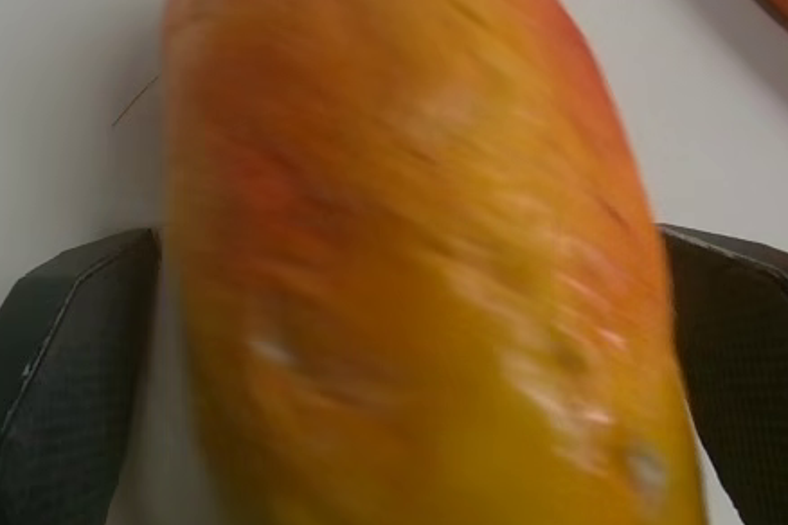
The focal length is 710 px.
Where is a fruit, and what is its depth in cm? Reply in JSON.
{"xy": [418, 256], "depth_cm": 6.0}
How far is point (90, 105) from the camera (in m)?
0.10
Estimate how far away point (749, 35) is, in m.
0.16
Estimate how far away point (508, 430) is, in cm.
5.5
